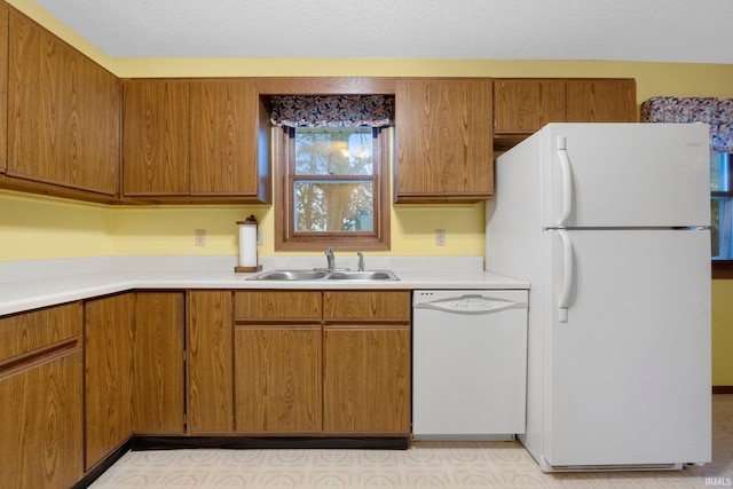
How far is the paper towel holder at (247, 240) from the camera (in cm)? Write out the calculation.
Edge pixels: (250, 214), (250, 272)
True span ≈ 38.2 cm
Apparent span = 272 - 214 = 58 px
Focal length ≈ 360 px
Depth = focal length * true span / apparent span = 360 * 38.2 / 58 = 237.1 cm
